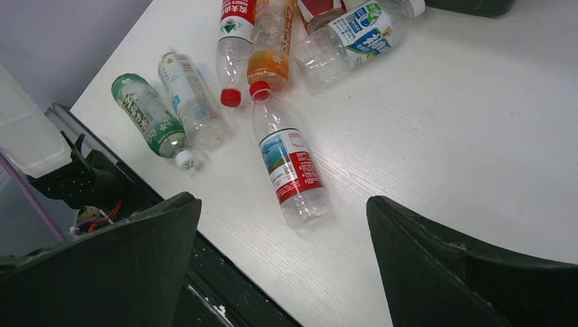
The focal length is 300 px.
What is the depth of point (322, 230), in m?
0.405
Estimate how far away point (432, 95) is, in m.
0.409
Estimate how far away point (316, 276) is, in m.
0.391
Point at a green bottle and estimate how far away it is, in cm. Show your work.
Location: (137, 98)
Edge pixels: (140, 132), (169, 111)
Apparent size = √((169 − 140)² + (132 − 111)²) = 36 px
Physical size ≈ 5.6 cm
Distance = focal length × physical size / apparent size = 300 × 5.6 / 36 = 46.7 cm
